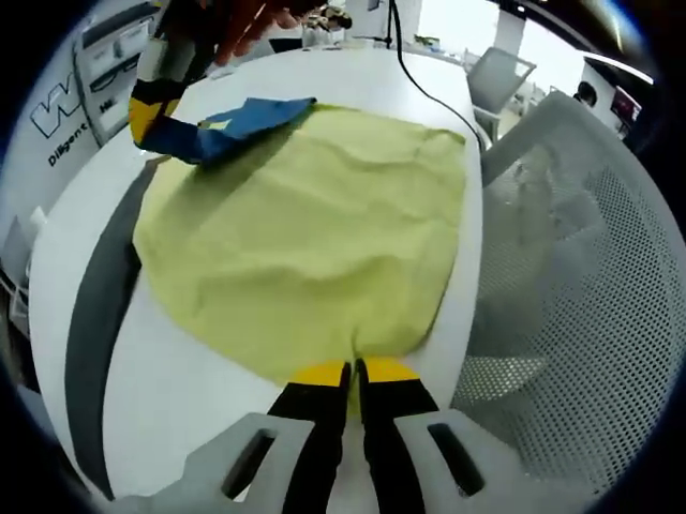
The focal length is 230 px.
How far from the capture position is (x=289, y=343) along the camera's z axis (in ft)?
0.412

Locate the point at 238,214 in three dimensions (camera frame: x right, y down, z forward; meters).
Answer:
(-0.094, -0.036, 0.179)

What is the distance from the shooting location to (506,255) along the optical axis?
0.544 feet

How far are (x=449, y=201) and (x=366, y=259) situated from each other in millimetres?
106

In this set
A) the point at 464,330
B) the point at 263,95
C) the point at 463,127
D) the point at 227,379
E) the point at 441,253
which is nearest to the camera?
the point at 227,379

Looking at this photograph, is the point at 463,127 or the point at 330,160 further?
the point at 463,127

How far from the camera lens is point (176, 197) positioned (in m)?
0.190

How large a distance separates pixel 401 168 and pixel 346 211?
0.278ft

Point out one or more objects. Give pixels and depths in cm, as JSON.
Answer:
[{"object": "table", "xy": [193, 402], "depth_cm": 9.8}, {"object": "garment", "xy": [306, 230], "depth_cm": 17.1}]

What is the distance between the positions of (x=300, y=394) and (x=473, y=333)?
0.394 feet

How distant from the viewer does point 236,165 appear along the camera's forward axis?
218 millimetres

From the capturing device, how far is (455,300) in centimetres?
14.5

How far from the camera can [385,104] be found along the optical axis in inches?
13.18

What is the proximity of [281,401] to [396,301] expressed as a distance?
0.092 m

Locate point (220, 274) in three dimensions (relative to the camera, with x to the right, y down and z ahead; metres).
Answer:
(-0.093, 0.013, 0.147)

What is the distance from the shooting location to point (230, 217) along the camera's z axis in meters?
0.177

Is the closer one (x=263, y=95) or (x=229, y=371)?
(x=229, y=371)

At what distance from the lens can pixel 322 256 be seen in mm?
159
